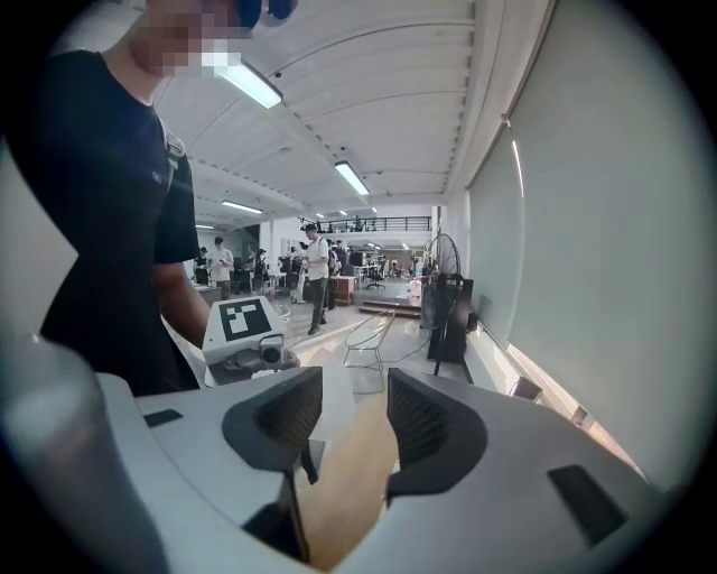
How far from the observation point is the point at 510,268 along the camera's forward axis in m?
1.26

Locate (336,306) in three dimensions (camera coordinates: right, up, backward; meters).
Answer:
(-0.530, -0.596, -4.505)

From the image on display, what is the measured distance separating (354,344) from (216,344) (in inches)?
55.83

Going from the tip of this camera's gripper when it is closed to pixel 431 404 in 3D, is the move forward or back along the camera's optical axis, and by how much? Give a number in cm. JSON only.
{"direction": "back", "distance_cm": 3.9}

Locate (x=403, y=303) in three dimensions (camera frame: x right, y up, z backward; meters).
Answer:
(1.220, -0.481, -4.230)

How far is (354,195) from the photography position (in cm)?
412.1

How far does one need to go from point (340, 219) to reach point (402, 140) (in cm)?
318.5

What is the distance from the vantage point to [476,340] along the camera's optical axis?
166.4 cm

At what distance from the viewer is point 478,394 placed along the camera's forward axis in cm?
6.0

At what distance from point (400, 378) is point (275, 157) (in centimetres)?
334.9

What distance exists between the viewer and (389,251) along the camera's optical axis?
192.72 inches

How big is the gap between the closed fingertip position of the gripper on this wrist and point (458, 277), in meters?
1.44

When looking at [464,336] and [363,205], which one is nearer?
[464,336]

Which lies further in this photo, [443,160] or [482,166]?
[443,160]

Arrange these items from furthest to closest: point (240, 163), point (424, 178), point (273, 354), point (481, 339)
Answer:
point (424, 178)
point (240, 163)
point (481, 339)
point (273, 354)

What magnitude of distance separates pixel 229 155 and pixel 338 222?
11.271 ft

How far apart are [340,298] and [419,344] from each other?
8.920 ft

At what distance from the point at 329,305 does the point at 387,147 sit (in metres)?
3.52

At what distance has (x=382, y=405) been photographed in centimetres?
80.2

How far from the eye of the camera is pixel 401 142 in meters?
2.00

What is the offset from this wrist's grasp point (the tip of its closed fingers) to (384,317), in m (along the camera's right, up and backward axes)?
(0.631, -0.677, -3.524)

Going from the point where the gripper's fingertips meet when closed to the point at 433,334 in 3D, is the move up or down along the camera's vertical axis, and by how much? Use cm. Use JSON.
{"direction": "down", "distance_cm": 56.6}

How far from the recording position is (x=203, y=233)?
4.57m

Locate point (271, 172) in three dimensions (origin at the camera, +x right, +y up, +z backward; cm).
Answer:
(-162.6, 216.4, -270.3)

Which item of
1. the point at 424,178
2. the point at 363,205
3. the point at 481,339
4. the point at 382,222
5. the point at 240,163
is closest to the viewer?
the point at 481,339

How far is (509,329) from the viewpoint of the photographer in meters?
1.17

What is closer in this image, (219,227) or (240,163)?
(240,163)
